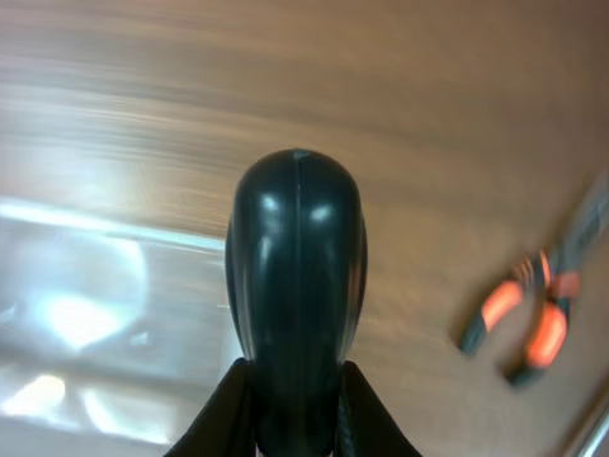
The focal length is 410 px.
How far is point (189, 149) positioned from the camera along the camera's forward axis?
0.330 m

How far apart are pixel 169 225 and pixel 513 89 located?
0.290 meters

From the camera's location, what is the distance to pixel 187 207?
1.077 ft

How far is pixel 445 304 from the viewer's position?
316 mm

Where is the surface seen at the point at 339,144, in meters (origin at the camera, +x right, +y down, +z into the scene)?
(0.027, -0.066, 0.325)

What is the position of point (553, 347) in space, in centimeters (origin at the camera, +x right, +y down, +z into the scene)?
(18.1, 8.6, 30.1)

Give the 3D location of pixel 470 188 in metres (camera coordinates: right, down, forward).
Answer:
(0.127, -0.031, 0.319)

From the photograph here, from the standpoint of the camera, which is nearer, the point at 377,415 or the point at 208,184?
the point at 377,415

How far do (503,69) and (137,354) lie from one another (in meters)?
0.365

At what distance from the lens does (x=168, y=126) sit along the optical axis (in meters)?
0.332

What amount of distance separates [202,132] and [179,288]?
4.99 inches

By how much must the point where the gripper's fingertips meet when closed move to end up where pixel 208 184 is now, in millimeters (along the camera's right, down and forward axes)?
(-74, -70, 233)

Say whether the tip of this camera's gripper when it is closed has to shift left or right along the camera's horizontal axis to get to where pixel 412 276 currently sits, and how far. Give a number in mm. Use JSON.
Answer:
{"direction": "right", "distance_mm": 86}

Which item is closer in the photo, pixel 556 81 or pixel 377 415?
pixel 377 415

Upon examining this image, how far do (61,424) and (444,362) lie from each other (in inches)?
12.13

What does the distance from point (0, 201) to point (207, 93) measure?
196 millimetres

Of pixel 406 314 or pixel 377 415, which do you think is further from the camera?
pixel 406 314

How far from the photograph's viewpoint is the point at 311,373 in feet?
0.235

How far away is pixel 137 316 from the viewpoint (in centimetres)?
32.6

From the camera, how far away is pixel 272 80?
33.0 cm

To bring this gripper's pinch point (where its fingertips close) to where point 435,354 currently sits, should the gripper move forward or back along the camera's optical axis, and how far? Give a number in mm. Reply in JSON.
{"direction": "forward", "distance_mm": 220}

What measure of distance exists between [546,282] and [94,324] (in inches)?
13.95

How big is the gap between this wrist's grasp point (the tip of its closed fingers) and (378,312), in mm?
233

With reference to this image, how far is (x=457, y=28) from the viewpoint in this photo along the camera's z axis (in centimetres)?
32.4

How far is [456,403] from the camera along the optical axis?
312 mm
